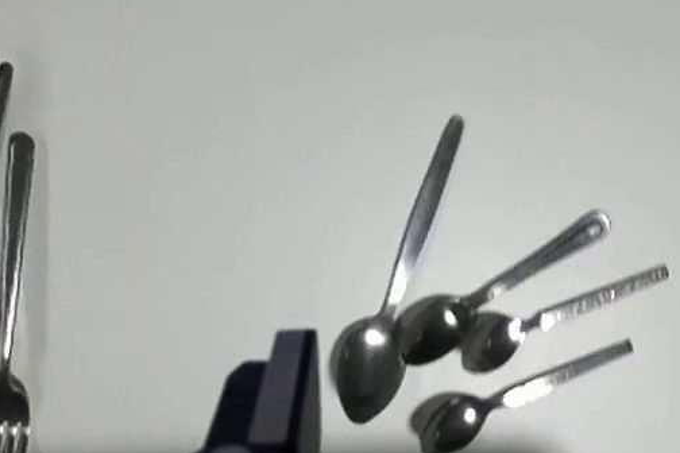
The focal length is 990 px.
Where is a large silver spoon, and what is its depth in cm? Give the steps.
Position in the image: (439, 318)
Endpoints: (401, 345), (608, 226)
Size in the image = sqrt((608 - 401)^2 + (345 - 226)^2) = 239 px
Physical size: about 12.5 cm
Depth = focal length * physical size / size in the image = 990 * 12.5 / 239 = 51.8 cm
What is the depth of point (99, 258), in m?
0.496
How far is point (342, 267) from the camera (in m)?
0.510
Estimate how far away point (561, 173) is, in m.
0.511
